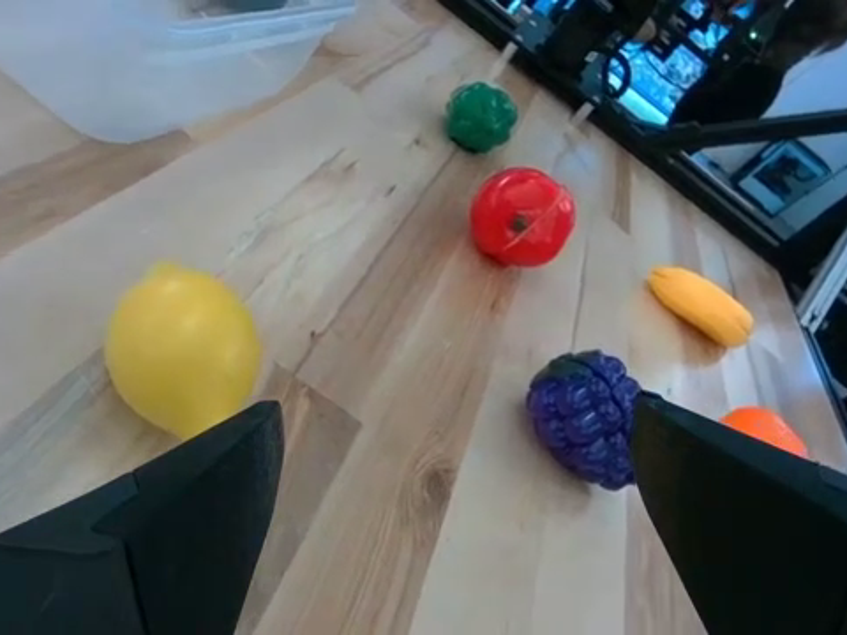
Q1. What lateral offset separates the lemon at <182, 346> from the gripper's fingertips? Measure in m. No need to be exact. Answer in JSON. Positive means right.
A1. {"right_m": -0.07}

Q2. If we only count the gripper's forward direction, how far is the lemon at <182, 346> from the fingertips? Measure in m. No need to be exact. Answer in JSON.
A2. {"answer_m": 0.05}

